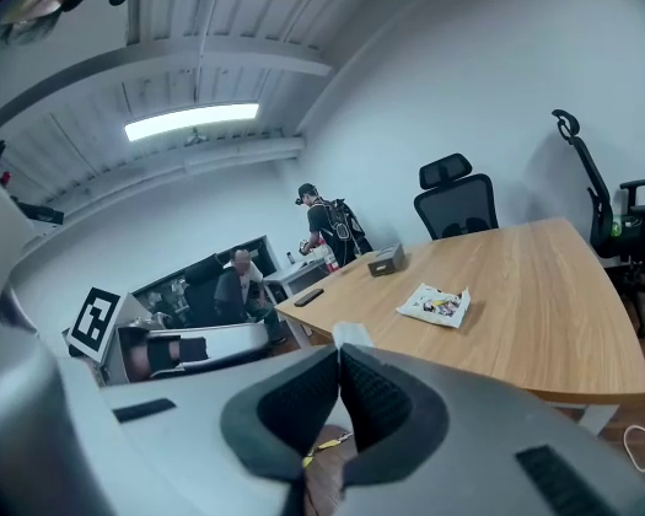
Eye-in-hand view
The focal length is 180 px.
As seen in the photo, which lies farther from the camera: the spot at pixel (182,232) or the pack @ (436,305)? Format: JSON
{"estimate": "spot at pixel (182,232)"}
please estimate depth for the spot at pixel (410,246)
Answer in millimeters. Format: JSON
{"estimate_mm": 1038}
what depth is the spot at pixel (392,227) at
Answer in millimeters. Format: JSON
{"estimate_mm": 1988}
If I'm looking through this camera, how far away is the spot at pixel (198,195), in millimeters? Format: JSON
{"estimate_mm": 2468}
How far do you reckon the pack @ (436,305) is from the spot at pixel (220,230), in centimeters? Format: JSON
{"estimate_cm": 292.7}
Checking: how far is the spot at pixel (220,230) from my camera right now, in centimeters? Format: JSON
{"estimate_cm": 261.7}
